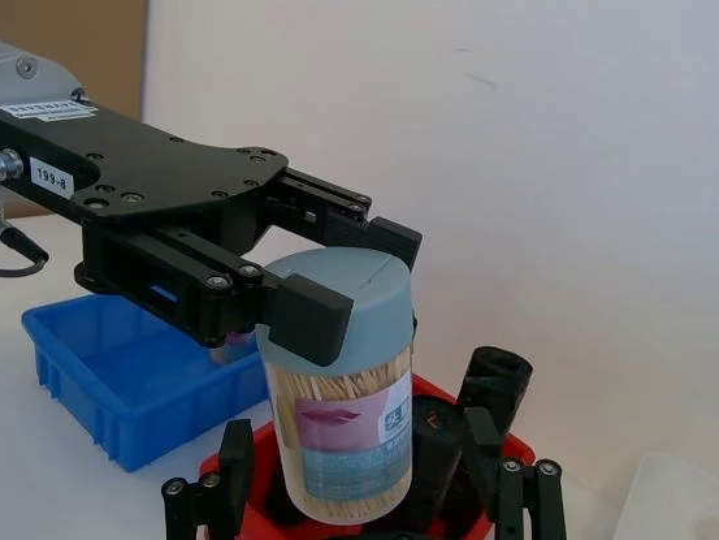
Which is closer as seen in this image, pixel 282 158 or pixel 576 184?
pixel 282 158

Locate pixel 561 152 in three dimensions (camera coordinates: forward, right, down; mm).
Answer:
(476, 186, -108)

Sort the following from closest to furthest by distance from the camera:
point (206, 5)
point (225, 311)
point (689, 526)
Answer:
point (225, 311) < point (689, 526) < point (206, 5)

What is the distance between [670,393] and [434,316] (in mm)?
240

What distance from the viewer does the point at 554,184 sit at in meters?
0.484

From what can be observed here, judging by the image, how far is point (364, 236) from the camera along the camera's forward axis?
178 millimetres

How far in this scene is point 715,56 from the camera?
0.393 m

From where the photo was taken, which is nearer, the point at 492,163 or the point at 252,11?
the point at 492,163

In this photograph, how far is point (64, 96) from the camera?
19.6 centimetres

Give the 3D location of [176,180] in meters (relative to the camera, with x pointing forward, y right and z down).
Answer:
(0.155, -0.056, -0.028)

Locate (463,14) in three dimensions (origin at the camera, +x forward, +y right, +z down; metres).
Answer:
(0.505, 0.102, -0.251)

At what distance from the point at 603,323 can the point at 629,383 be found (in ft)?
0.197

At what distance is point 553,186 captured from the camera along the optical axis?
486 millimetres

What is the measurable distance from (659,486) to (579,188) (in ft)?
0.853

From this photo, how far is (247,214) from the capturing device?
0.558ft

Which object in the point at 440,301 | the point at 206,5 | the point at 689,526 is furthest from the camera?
the point at 206,5

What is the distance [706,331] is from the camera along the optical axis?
0.434m

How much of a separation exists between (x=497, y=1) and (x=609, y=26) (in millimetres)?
106

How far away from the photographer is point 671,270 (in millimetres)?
440

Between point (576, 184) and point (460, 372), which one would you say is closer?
point (576, 184)

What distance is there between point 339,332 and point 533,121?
1.396ft

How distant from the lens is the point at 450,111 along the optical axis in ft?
1.749

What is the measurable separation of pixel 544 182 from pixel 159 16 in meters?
0.643
